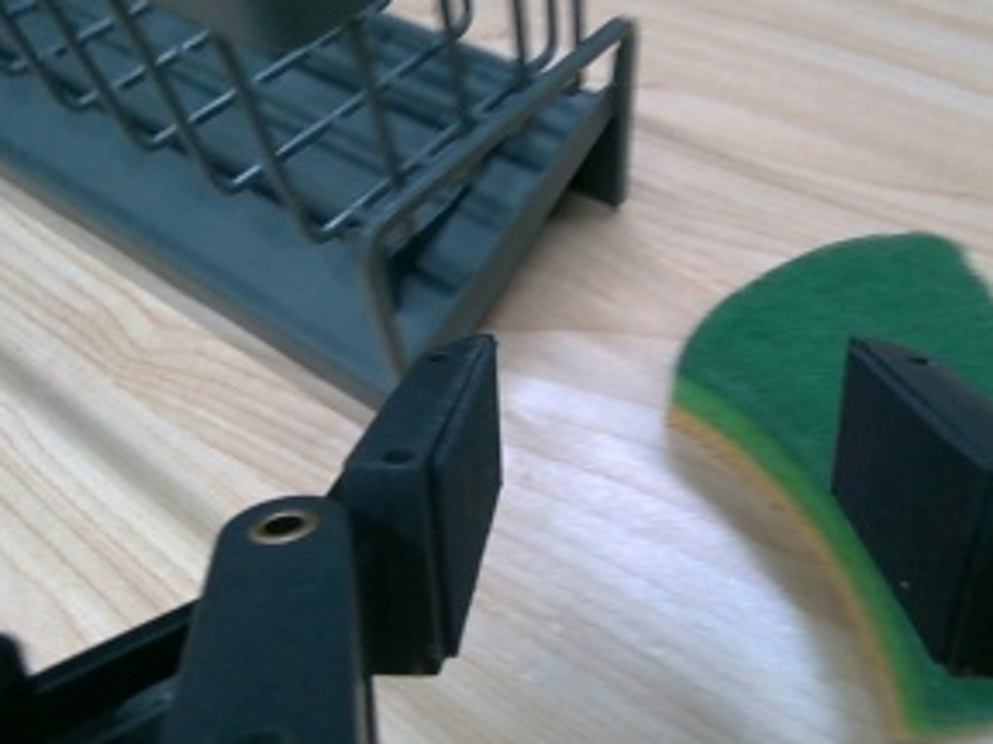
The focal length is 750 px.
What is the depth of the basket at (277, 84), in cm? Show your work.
Real size ≈ 17.4 cm
Edges: (18, 180), (625, 180)
Apparent size = 625 - 18 = 607 px
Distance from the camera = focal length × real size / apparent size = 750 × 17.4 / 607 = 21.5 cm
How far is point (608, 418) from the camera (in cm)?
18.1
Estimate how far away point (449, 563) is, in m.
0.076
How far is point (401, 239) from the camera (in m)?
0.178
